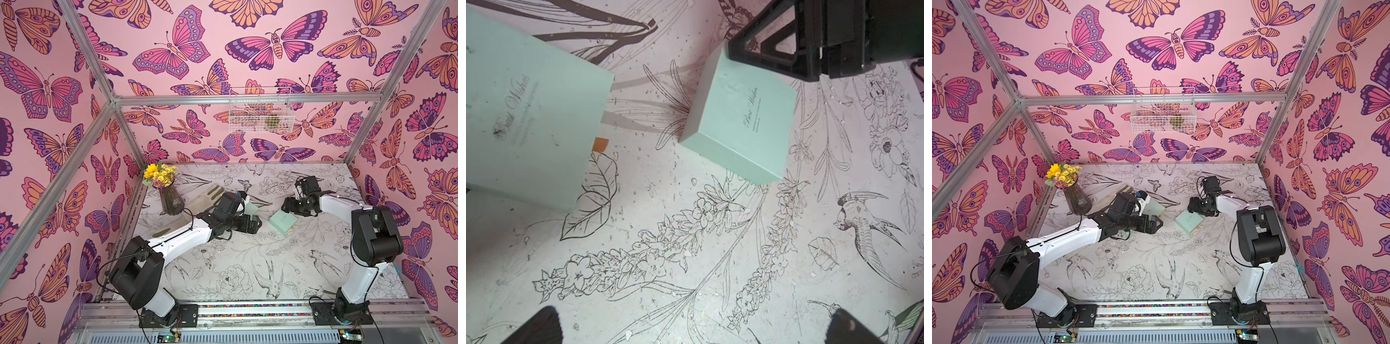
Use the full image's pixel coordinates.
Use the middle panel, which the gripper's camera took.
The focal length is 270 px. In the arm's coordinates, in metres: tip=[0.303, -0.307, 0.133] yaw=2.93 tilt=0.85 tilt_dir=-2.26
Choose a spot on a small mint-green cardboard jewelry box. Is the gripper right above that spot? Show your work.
Small mint-green cardboard jewelry box: pixel (739, 124)
Spot straight below the gripper: (617, 285)
Offset right in the image ≈ 0.085 m
Offset up in the image ≈ 0.119 m
Image right, in the arm's axes = (cos(yaw), sin(yaw)) = (cos(2.93), sin(2.93)) = (-0.978, 0.210)
Image up, in the arm's axes = (-sin(yaw), cos(yaw)) = (-0.210, -0.978)
Move = offset right · image right + offset up · image up = 0.085 · (-0.978, 0.210) + 0.119 · (-0.210, -0.978) = (-0.108, -0.099) m
New position = tip + move = (0.303, -0.307) + (-0.108, -0.099) = (0.195, -0.406) m
Length of the move = √((-0.108)² + (-0.099)²) = 0.147 m
Lined up (within 0.02 m)? 0.147 ≥ 0.02, so no
